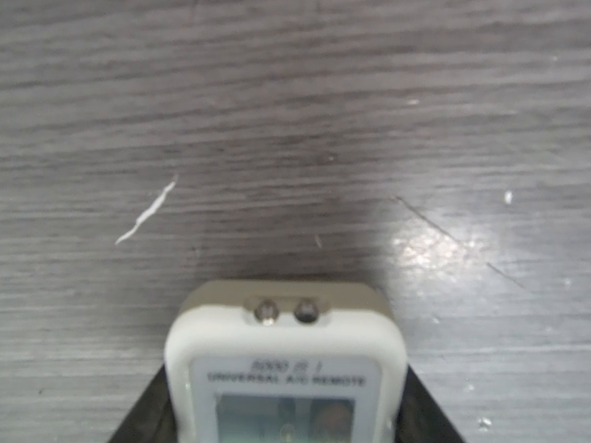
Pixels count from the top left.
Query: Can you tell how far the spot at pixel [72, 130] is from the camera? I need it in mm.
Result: 72 millimetres
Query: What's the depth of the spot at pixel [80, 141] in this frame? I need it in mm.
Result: 74 millimetres
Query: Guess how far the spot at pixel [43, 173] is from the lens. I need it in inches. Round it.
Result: 3 inches
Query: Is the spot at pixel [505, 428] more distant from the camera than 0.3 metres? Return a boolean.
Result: false
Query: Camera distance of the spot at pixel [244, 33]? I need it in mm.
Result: 63 millimetres
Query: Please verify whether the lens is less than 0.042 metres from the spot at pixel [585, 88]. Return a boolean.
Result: false
